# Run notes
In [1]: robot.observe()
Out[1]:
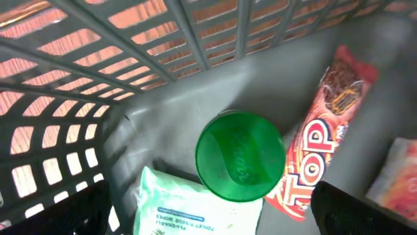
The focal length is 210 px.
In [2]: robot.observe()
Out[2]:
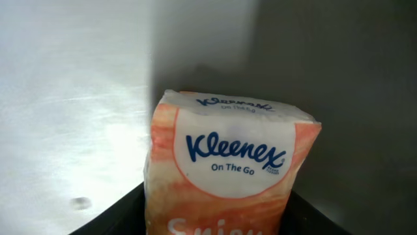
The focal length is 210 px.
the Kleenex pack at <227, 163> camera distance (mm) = 63
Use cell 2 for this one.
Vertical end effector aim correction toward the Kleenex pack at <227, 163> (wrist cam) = up
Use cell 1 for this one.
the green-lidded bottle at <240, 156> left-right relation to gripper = right
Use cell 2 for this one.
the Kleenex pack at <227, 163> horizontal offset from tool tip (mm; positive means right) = 6
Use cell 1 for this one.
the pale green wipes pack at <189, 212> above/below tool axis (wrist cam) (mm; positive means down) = 112
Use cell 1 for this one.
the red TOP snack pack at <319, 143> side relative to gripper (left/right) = right
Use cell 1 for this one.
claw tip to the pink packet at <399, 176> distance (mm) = 213
